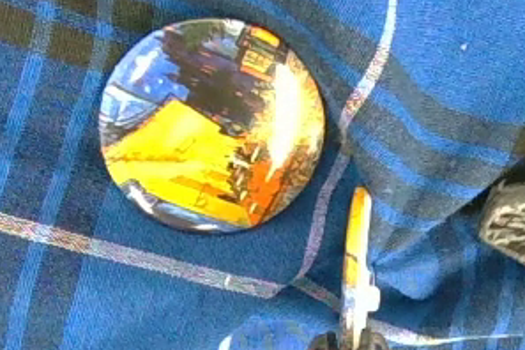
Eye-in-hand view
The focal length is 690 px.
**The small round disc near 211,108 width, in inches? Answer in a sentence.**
The physical width of the small round disc near 211,108 comes out to 1.7in.

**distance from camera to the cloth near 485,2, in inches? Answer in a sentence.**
The range from the camera to the cloth near 485,2 is 5.6in.

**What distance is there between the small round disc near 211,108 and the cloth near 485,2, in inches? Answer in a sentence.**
The distance from the small round disc near 211,108 to the cloth near 485,2 is 2.4in.

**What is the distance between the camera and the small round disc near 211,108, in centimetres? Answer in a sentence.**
The small round disc near 211,108 lies at roughly 13.3cm from the camera.

